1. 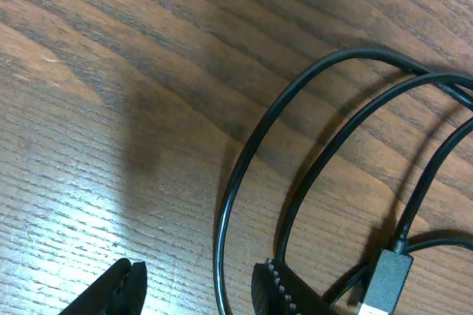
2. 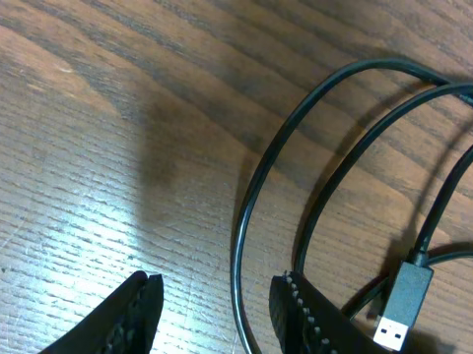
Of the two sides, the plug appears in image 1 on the right.
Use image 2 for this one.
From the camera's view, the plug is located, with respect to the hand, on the right.
